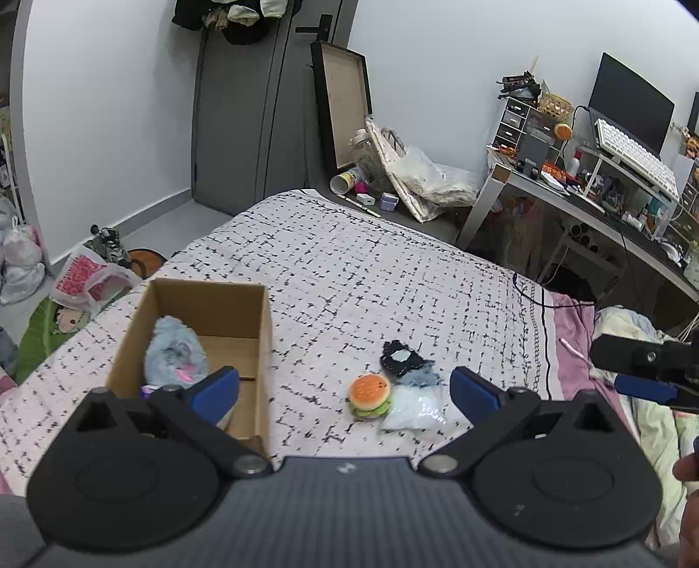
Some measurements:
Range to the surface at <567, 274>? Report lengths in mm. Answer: ~1038 mm.
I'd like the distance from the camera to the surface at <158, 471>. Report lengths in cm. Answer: ~5.1 cm.
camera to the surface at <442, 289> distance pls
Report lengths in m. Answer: ~0.608 m.
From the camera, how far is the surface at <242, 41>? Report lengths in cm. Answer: ~102.4 cm.
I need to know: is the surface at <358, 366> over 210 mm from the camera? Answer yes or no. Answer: Yes.
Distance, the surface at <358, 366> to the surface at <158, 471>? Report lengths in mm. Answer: ~387 mm.
